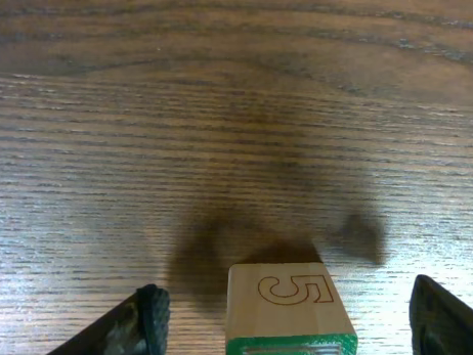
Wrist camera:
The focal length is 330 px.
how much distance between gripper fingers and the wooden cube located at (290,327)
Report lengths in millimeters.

The fingertips are 19 mm from the wooden cube located at (290,327).

